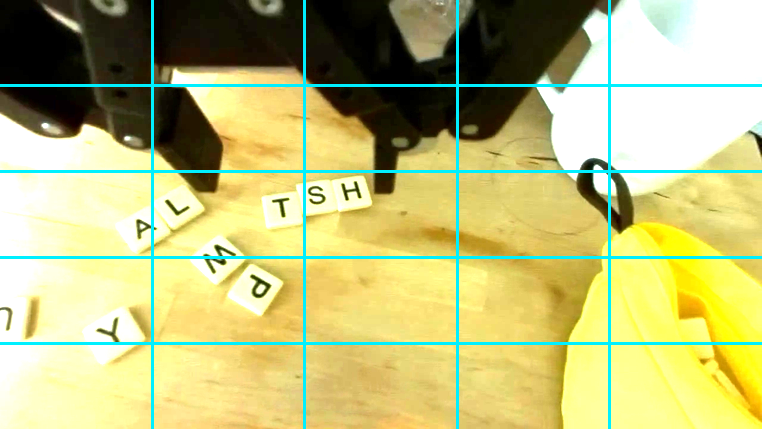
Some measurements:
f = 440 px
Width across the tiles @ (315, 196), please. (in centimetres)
1.8 centimetres
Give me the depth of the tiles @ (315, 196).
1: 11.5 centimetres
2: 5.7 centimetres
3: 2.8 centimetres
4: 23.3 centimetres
4
